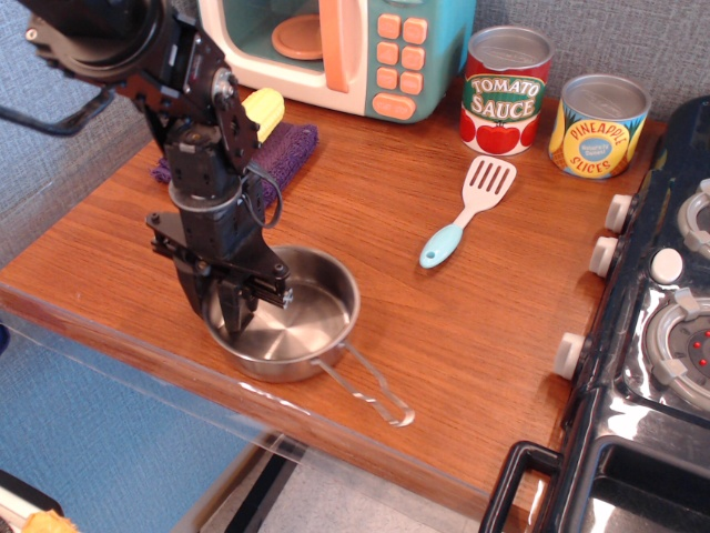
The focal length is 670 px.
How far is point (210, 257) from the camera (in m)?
0.399
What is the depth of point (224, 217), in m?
0.380
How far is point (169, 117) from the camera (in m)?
0.322
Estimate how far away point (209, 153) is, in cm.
34.6
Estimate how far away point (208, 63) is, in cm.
30.2
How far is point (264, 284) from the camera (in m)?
0.408
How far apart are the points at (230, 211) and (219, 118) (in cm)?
7.1
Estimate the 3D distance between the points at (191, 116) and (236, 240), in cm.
10.5
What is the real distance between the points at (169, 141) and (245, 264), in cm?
8.5
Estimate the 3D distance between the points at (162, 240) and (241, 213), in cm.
6.9
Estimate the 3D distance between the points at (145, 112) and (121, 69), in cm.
9.3
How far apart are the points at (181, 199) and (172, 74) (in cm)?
9.3
